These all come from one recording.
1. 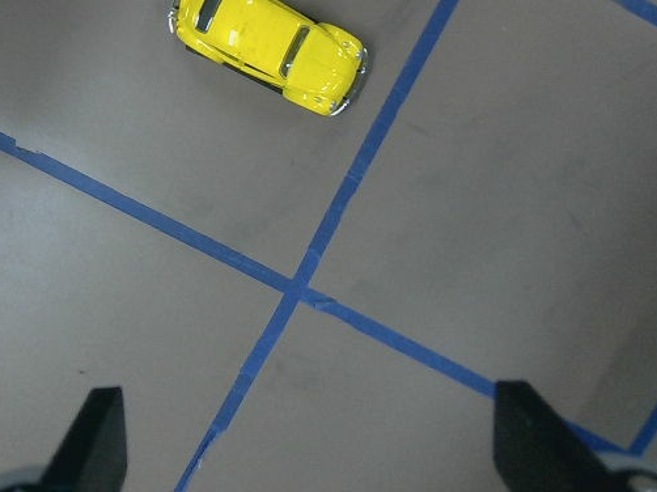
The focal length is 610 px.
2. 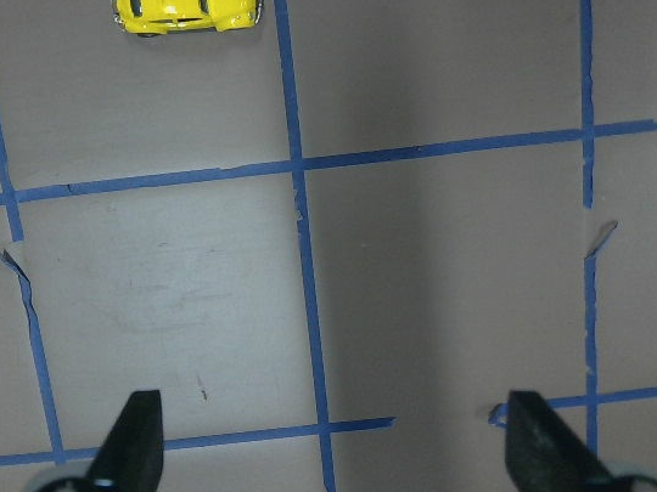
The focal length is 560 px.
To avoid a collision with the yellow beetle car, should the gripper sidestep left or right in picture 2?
right

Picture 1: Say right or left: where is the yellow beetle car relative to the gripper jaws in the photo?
left

